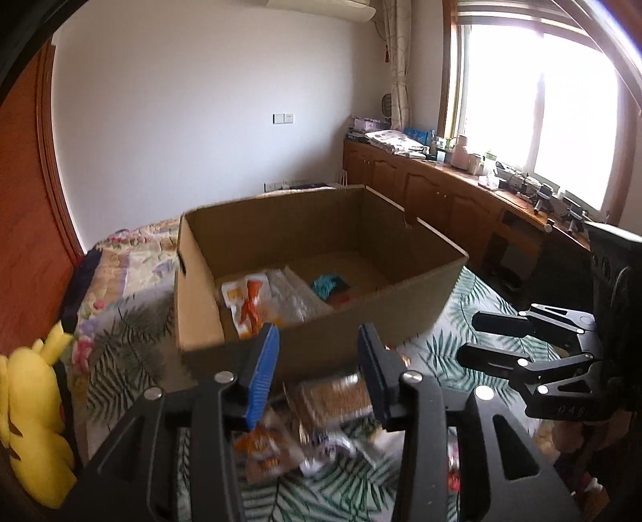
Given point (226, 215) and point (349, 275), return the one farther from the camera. Point (349, 275)
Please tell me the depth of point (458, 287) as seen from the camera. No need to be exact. About 39 centimeters
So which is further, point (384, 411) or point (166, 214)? Point (166, 214)
